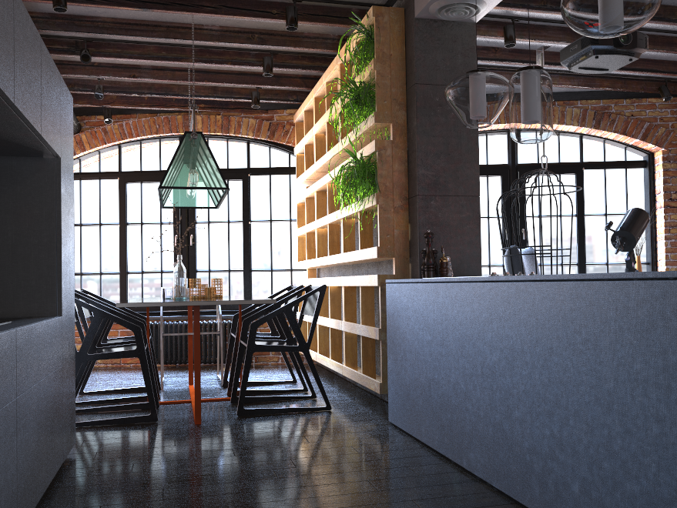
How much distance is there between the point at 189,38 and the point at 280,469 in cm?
330

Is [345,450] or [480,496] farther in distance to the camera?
[345,450]

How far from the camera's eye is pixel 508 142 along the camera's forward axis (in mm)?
7239

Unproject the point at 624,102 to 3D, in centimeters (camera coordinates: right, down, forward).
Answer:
(290, -154, 691)

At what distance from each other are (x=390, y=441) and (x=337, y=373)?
8.48ft

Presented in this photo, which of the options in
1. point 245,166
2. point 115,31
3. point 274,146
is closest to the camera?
point 115,31

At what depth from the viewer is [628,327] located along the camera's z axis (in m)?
1.86

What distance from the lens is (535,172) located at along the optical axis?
5.61 metres

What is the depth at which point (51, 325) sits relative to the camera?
284 centimetres

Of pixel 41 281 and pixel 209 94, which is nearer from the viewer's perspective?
pixel 41 281

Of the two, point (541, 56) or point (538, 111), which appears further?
point (541, 56)

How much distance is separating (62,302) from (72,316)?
302mm

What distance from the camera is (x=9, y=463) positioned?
207 centimetres

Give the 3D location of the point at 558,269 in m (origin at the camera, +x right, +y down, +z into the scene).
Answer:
(13.94, 0.95, 42.94)

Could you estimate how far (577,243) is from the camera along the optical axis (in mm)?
7152

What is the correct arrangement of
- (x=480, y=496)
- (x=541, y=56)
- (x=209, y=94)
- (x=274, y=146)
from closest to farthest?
(x=480, y=496), (x=541, y=56), (x=209, y=94), (x=274, y=146)

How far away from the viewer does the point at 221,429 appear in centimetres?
390

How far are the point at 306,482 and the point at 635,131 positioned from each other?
219 inches

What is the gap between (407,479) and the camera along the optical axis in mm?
2837

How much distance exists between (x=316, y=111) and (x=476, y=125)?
2.47 m

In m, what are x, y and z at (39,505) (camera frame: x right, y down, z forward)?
(-1.14, 0.96, 2.61)

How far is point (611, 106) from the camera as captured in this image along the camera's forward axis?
6.91m

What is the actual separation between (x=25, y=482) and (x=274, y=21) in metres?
3.69
